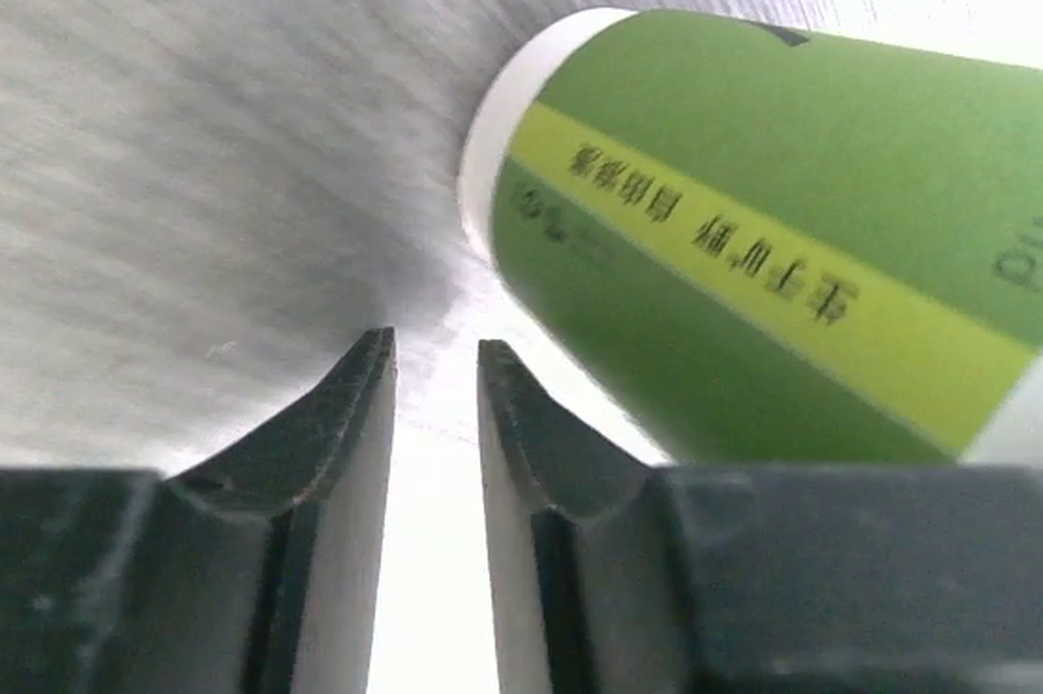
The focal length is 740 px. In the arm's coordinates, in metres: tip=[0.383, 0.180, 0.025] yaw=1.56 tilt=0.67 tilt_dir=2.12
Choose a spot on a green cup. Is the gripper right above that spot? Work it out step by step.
Green cup: pixel (773, 227)
Spot straight below the gripper: (408, 332)
Gap right in the image ~ 0.009 m
Gap up in the image ~ 0.052 m
Image right, in the arm's axes = (cos(yaw), sin(yaw)) = (cos(1.56), sin(1.56)) = (0.011, 1.000)
Image up, in the arm's axes = (-sin(yaw), cos(yaw)) = (-1.000, 0.011)
Move = gap right * image right + gap up * image up = 0.009 * (0.011, 1.000) + 0.052 * (-1.000, 0.011) = (-0.052, 0.010) m
Goal = tip + move = (0.383, 0.180) + (-0.052, 0.010) = (0.331, 0.190) m
Length of the move = sqrt((-0.052)**2 + 0.010**2) = 0.053 m
Lined up (within 0.02 m)? 0.053 >= 0.02, so no
